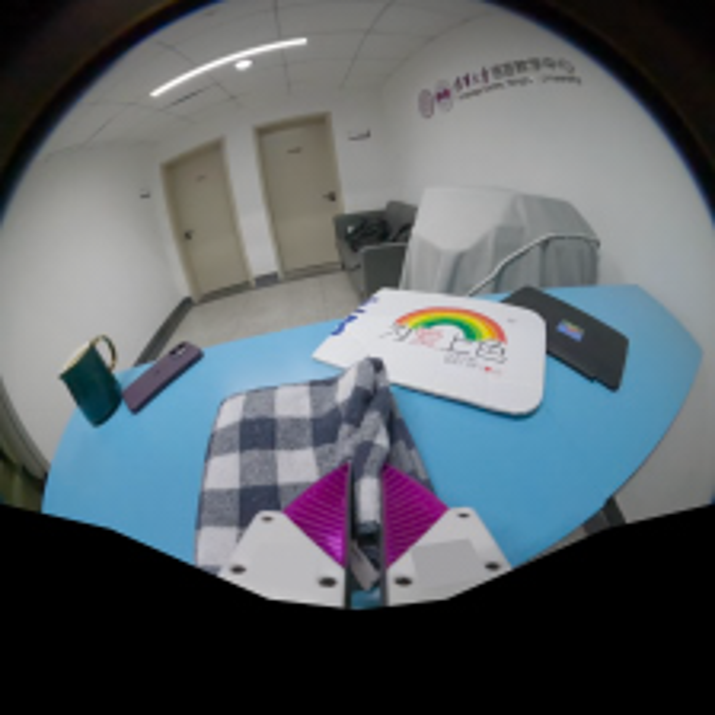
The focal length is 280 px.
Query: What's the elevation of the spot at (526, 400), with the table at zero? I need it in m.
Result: about 0.015 m
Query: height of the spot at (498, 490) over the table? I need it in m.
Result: about 0.000 m
